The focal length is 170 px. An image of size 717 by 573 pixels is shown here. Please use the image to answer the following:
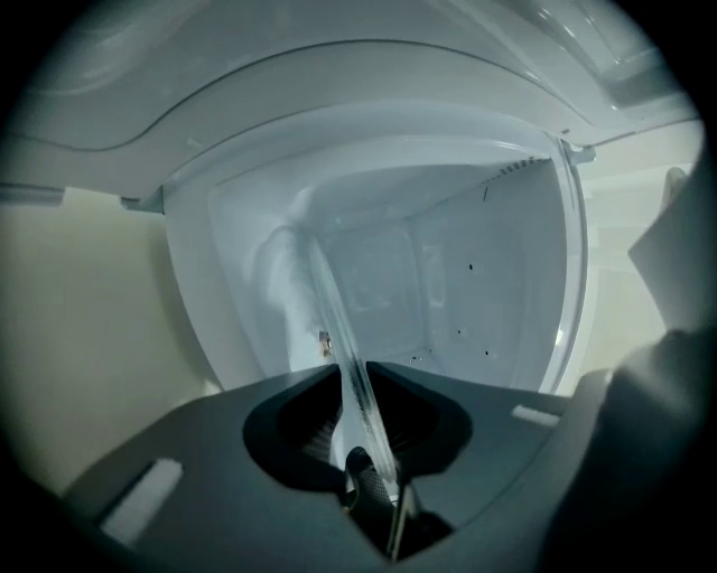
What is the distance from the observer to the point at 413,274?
26.8 centimetres

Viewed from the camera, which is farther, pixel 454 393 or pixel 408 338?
pixel 408 338

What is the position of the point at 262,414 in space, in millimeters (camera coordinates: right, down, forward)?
(-34, 46, 47)

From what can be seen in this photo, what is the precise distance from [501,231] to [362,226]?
16.3cm

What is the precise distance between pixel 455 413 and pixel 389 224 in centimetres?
22.4

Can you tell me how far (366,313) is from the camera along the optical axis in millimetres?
264

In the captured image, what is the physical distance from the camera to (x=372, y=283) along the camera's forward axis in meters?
0.26

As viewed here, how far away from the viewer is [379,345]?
0.901 ft

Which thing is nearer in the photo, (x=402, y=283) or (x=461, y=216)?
(x=461, y=216)

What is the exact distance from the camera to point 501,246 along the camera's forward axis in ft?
0.40

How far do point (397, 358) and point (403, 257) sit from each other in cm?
17.1

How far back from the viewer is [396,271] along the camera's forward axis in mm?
256

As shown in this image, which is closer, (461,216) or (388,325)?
(461,216)

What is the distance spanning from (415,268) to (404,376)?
215 mm

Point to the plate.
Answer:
[326, 301]

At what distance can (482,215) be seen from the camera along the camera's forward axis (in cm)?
13.0

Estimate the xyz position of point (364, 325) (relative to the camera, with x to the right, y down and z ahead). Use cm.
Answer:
(1.0, 6.3, 26.7)

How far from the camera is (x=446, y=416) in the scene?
0.152 feet
